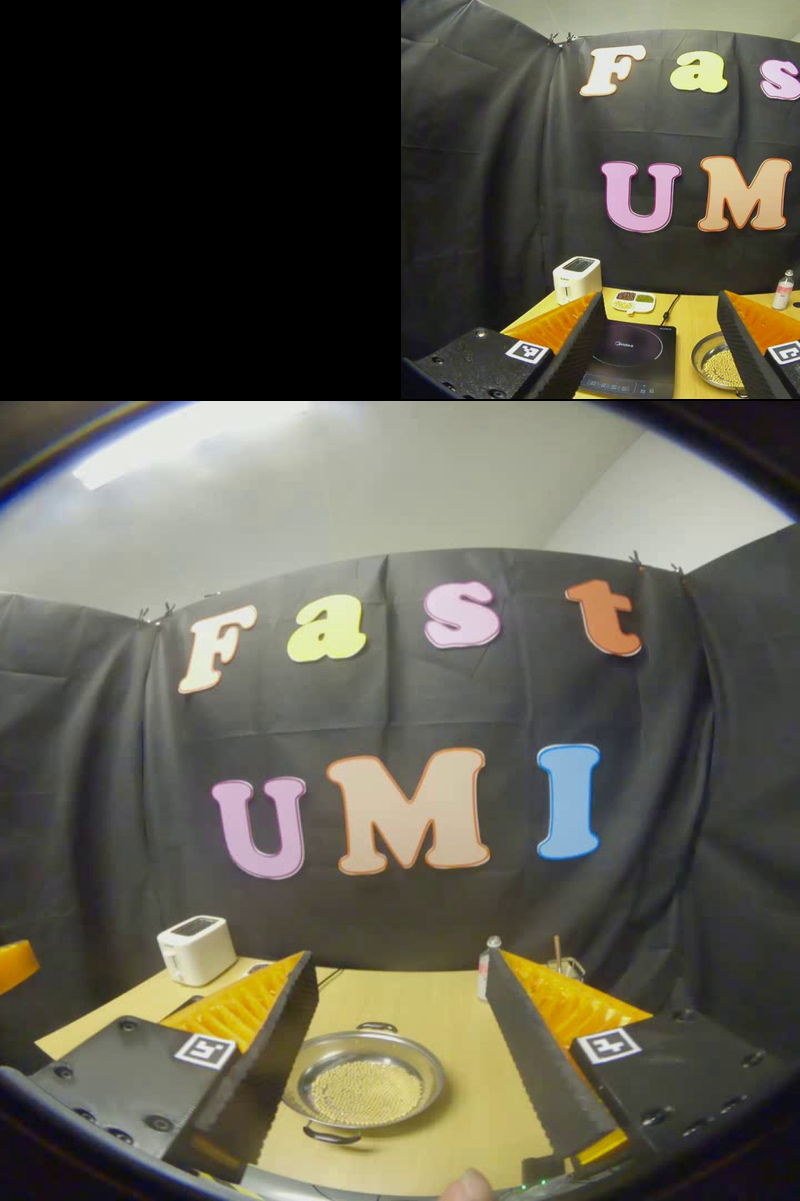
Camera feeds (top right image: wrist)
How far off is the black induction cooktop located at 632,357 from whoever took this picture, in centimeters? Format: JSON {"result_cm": 44.6}
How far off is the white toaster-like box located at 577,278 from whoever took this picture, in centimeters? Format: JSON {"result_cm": 72.7}
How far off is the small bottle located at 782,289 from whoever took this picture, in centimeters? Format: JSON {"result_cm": 57.1}
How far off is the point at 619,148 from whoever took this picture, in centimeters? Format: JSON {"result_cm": 88.6}
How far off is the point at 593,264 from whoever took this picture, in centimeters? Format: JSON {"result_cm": 85.1}
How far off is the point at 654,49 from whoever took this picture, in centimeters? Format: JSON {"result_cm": 82.1}
